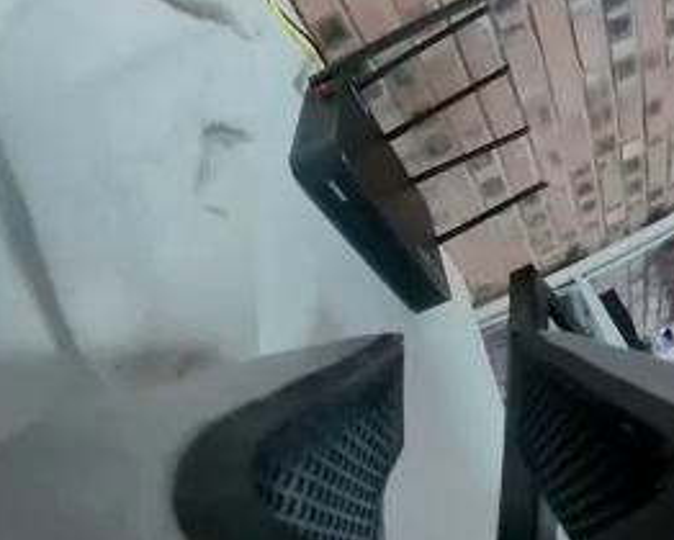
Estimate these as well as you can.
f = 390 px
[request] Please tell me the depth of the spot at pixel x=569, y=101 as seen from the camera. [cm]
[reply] 53.3
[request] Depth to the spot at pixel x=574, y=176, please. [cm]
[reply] 66.1
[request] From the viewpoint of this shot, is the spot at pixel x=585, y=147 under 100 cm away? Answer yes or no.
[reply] yes
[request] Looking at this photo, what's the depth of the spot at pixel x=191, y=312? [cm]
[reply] 17.4
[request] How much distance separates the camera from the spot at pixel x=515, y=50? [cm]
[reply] 46.9
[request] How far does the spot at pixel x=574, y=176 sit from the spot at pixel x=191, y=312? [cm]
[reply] 74.4
